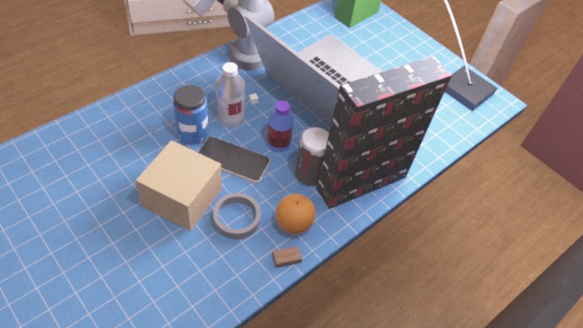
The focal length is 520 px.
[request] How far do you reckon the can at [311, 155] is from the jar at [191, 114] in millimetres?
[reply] 262
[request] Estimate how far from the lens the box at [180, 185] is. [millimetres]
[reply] 968
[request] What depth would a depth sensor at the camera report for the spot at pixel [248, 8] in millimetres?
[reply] 1177
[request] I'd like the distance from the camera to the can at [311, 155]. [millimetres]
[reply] 1018
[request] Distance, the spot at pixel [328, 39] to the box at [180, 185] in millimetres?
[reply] 639
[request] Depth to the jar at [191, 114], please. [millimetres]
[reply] 1057
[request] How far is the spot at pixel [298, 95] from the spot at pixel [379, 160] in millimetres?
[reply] 308
